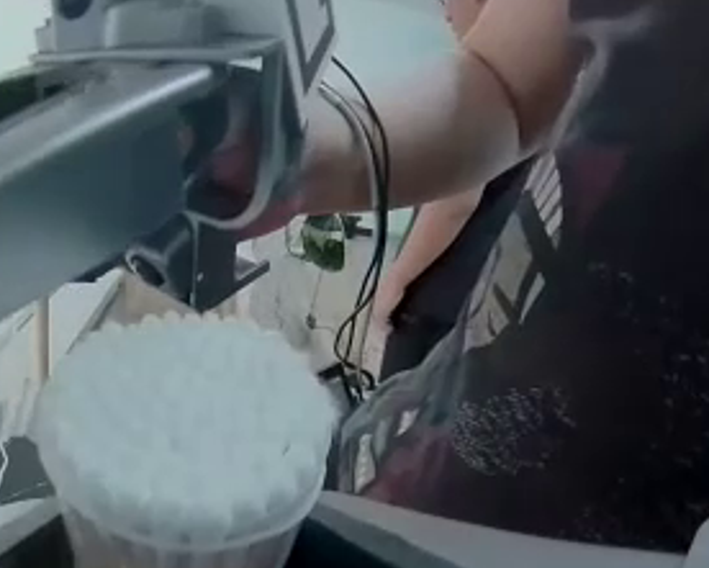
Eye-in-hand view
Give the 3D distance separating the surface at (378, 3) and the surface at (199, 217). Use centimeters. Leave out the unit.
443.1
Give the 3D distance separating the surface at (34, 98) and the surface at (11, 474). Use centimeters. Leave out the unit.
47.7
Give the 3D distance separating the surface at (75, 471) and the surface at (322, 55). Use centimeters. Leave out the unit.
15.8
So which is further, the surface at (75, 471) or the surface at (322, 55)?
surface at (322, 55)
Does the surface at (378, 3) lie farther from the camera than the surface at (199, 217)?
Yes
